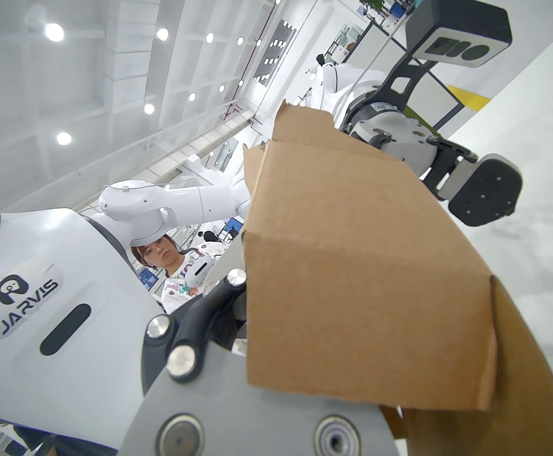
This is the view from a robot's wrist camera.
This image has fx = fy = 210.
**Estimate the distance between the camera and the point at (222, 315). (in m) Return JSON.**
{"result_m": 0.07}

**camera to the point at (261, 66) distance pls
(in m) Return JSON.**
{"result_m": 6.24}

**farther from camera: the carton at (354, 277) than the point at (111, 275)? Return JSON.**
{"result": false}

